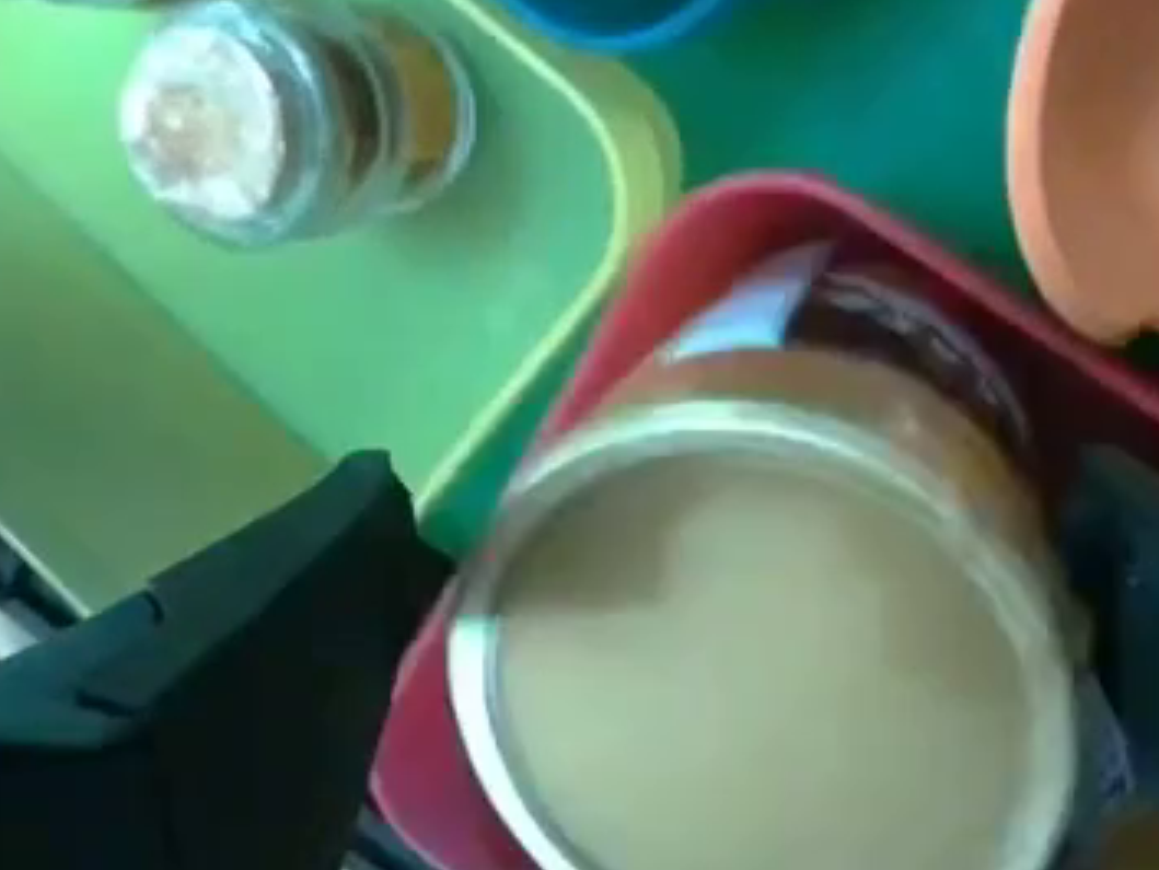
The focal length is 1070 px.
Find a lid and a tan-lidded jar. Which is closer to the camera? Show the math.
Lid: at (763, 687), depth ~ 9.9 cm
Tan-lidded jar: at (293, 113), depth ~ 16.6 cm
Compare the depths: 9.9 < 16.6
Closer to the camera: lid
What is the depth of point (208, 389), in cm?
24.2
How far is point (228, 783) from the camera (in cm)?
6.7
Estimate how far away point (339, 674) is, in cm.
8.4
